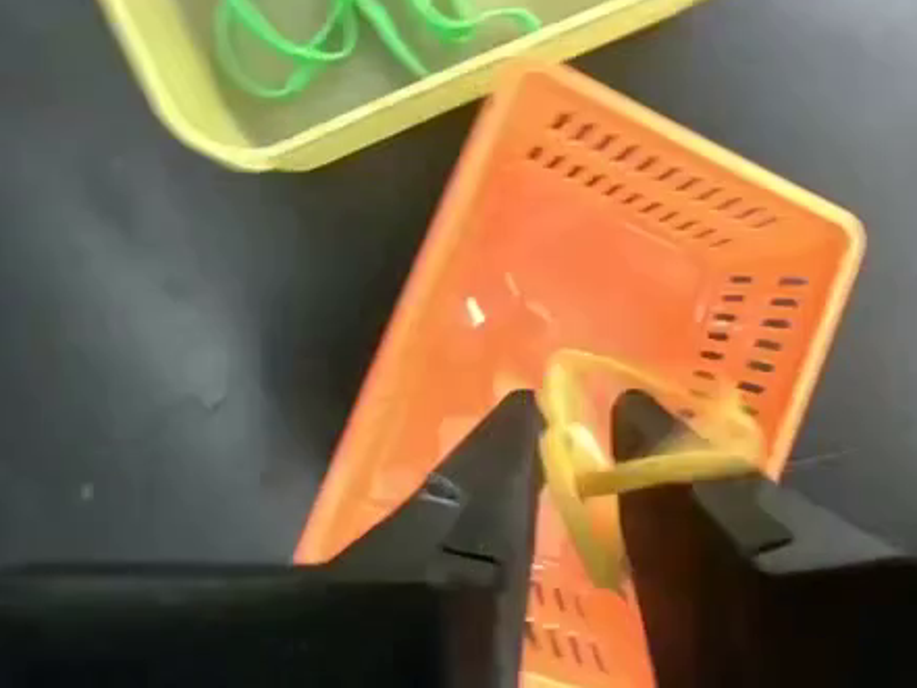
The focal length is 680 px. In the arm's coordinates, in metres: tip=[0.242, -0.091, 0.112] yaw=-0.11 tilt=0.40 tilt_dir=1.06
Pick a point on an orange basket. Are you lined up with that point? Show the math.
Orange basket: at (624, 248)
Going straight down, the gripper lands at: (495, 371)
Gap right in the image ≈ 0.046 m
Gap up in the image ≈ 0.043 m
Image right, in the arm's axes = (cos(yaw), sin(yaw)) = (cos(-0.11), sin(-0.11)) = (0.994, -0.110)
Image up, in the arm's axes = (-sin(yaw), cos(yaw)) = (0.110, 0.994)
Move = gap right · image right + gap up · image up = 0.046 · (0.994, -0.110) + 0.043 · (0.110, 0.994) = (0.050, 0.038) m
Goal = tip + move = (0.242, -0.091) + (0.050, 0.038) = (0.292, -0.053) m
Distance to move = √(0.050² + 0.038²) = 0.063 m
Lined up (within 0.02 m)? 0.063 ≥ 0.02, so no
